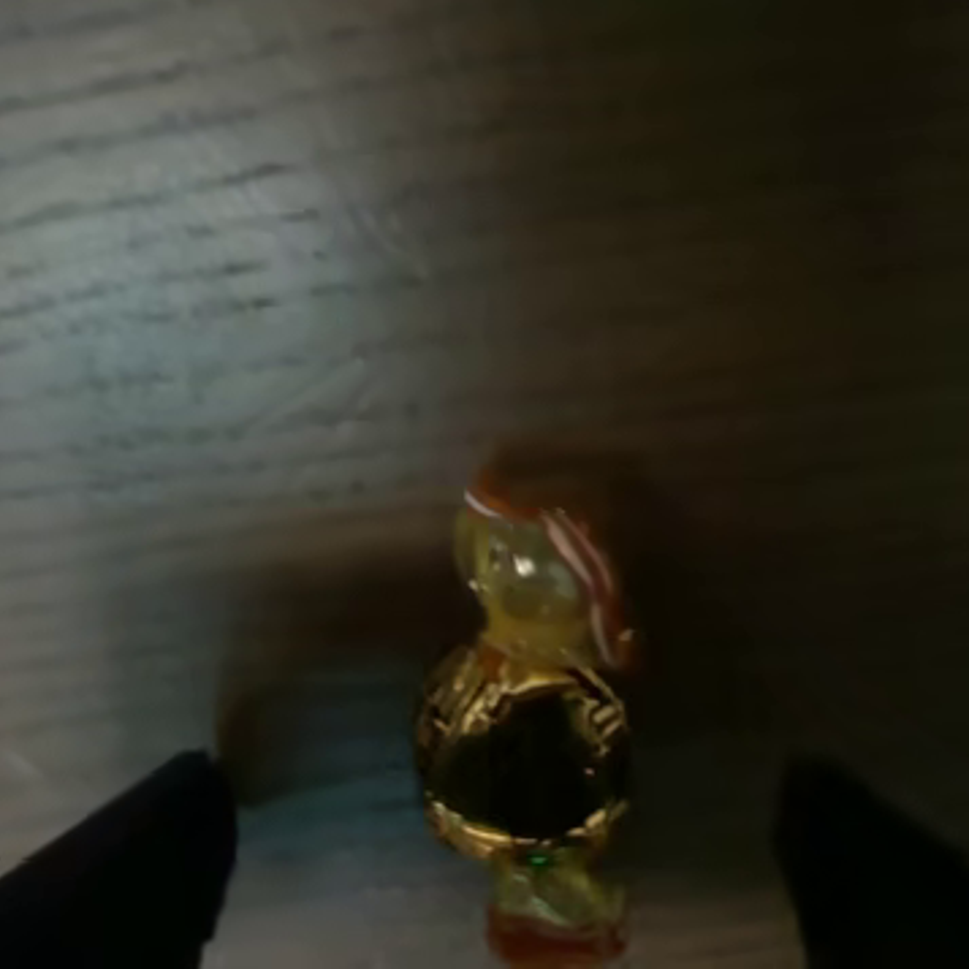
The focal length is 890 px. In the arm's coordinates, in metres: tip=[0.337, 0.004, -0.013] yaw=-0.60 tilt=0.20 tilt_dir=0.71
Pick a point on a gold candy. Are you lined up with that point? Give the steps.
Gold candy: pixel (522, 704)
Where the gripper would land: (519, 761)
Error right in the image: about -0.001 m
Error up in the image: about 0.016 m
Image right, in the arm's axes = (cos(yaw), sin(yaw)) = (cos(-0.60), sin(-0.60)) = (0.825, -0.565)
Image up, in the arm's axes = (-sin(yaw), cos(yaw)) = (0.565, 0.825)
Move = error right * image right + error up * image up = -0.001 * (0.825, -0.565) + 0.016 * (0.565, 0.825) = (0.008, 0.014) m
Goal = tip + move = (0.337, 0.004) + (0.008, 0.014) = (0.345, 0.018) m
Length of the move = sqrt(0.008^2 + 0.014^2) = 0.016 m
Lined up (within 0.02 m)? 0.016 < 0.02, so yes
